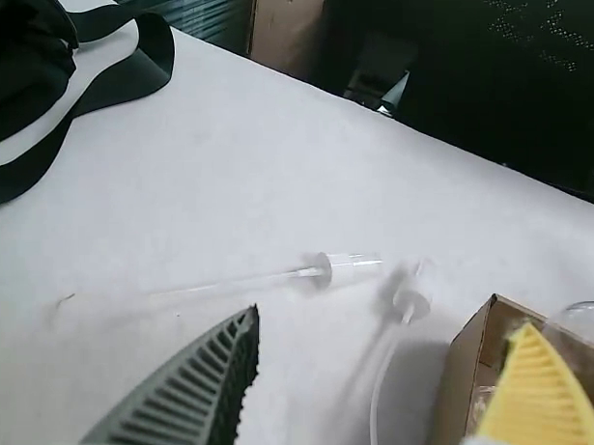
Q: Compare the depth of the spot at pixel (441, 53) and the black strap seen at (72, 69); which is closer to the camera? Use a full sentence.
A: Comparing the spot at pixel (441, 53) with the black strap seen at (72, 69), the nearer to the camera is the black strap seen at (72, 69).
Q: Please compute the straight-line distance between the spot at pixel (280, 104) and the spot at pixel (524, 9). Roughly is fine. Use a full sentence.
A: The segment joining the spot at pixel (280, 104) and the spot at pixel (524, 9) has a length of 274 mm.
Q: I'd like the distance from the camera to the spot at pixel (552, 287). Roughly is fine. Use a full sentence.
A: In this image, the depth of the spot at pixel (552, 287) is roughly 323 mm.
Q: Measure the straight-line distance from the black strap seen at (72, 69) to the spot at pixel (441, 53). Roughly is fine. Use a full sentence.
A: The direct distance between the black strap seen at (72, 69) and the spot at pixel (441, 53) works out to 414 mm.
